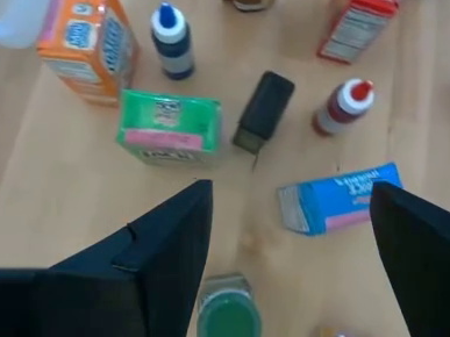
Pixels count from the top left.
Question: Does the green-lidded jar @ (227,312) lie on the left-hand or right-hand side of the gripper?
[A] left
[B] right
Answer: A

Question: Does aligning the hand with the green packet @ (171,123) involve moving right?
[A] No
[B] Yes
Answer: A

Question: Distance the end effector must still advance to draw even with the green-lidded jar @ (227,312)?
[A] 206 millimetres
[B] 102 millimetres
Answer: B

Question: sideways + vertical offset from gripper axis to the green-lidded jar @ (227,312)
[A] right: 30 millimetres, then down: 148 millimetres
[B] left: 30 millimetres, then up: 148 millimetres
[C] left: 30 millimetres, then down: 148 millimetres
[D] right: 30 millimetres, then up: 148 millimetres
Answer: C

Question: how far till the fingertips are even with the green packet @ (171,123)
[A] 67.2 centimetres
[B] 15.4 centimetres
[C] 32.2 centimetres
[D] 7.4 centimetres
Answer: B

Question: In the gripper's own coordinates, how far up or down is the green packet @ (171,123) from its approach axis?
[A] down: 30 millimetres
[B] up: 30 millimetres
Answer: A

